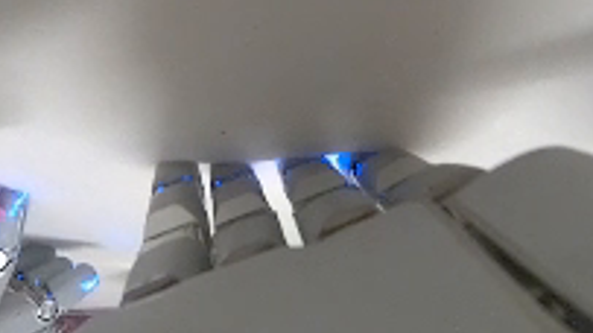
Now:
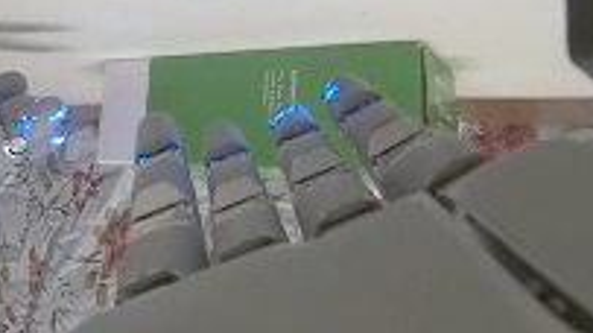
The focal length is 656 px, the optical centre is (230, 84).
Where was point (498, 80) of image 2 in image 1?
hidden
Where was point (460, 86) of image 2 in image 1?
out of view
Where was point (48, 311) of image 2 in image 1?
out of view
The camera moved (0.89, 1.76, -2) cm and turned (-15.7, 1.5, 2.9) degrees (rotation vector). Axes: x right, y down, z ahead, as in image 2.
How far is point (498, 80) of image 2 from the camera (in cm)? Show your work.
Match in image 1: hidden, so can't triangulate
Estimated depth ~ 37.7 cm
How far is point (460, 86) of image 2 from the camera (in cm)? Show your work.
Match in image 1: out of view, so can't triangulate
Estimated depth ~ 40.1 cm
